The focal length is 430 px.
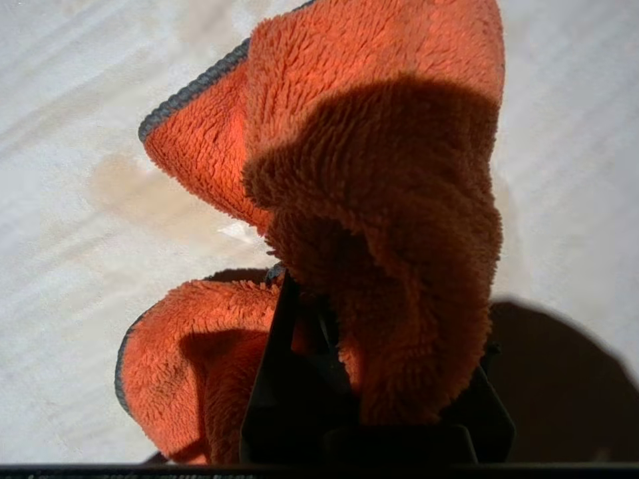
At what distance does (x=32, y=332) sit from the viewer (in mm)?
168

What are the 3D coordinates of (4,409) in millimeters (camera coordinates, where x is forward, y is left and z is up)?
(172, 128, -69)

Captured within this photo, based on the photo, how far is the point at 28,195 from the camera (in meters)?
0.165

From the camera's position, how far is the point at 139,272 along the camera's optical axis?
0.161 metres

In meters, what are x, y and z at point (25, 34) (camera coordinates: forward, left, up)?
(0.162, 0.112, 0.078)

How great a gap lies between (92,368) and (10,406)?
4.1cm

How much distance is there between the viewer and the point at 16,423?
172 millimetres

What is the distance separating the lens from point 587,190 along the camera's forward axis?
0.458 feet

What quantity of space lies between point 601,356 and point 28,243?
212mm

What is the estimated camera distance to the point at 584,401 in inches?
5.67

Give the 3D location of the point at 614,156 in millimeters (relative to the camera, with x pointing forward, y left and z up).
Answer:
(138, -95, 27)

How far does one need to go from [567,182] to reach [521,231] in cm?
2.1

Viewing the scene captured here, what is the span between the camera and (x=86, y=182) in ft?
0.531

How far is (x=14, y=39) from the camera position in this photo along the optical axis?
163 millimetres

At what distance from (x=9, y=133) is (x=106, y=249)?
0.059m

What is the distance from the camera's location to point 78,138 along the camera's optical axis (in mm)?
161

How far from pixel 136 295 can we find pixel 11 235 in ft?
0.186

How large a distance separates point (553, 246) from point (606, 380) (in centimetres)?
4.8
